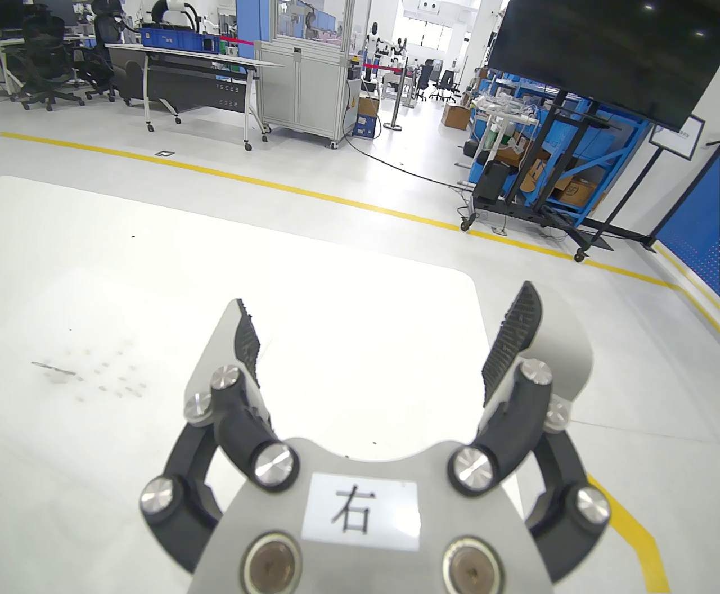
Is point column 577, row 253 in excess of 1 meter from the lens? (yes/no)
Yes.
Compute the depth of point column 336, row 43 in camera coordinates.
2.62 meters.
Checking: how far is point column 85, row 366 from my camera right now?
0.26 meters.
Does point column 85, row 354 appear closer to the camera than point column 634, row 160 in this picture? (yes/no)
Yes.
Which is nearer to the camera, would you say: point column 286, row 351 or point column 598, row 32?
Point column 286, row 351.
